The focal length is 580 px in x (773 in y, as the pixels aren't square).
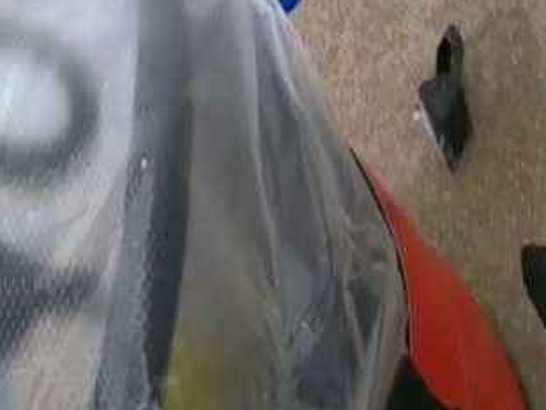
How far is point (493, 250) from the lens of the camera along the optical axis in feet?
1.064

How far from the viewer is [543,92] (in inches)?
13.17

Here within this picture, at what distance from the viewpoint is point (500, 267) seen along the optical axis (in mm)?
319

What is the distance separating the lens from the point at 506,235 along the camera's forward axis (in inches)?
12.71

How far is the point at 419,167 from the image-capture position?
36.8 centimetres

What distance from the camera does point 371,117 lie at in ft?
1.319

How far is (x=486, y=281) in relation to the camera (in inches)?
12.66

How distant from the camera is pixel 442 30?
1.266ft
